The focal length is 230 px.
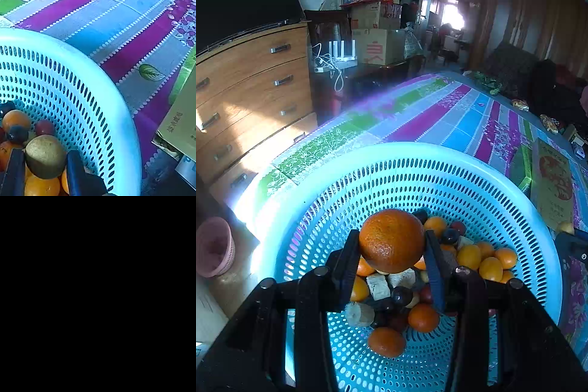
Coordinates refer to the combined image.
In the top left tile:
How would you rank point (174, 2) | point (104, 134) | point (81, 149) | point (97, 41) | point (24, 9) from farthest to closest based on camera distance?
point (174, 2)
point (24, 9)
point (97, 41)
point (81, 149)
point (104, 134)

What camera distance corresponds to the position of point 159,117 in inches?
13.50

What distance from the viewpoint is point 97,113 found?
234 millimetres

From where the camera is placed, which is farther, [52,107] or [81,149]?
[52,107]

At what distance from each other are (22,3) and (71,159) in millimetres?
489

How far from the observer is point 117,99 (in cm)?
21.6

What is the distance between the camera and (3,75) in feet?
0.982

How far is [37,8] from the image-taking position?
482mm

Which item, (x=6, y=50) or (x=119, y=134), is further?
(x=6, y=50)

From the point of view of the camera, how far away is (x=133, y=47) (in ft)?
1.396

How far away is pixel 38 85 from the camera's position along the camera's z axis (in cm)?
29.8

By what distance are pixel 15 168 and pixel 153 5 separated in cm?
52.8

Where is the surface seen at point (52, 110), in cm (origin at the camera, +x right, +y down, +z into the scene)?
(-6.2, 1.7, 30.4)

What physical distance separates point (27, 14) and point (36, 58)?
0.824 feet

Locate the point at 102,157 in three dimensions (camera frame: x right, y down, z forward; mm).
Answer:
(6, 59, 223)

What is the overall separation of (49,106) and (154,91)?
0.573ft

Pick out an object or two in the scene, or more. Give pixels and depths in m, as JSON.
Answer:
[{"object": "small yellow-green fruit", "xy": [45, 155], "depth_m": 0.111}, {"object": "striped floral sheet", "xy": [120, 8], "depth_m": 0.497}, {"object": "basket", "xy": [64, 82], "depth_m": 0.267}]

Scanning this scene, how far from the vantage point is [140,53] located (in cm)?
41.9
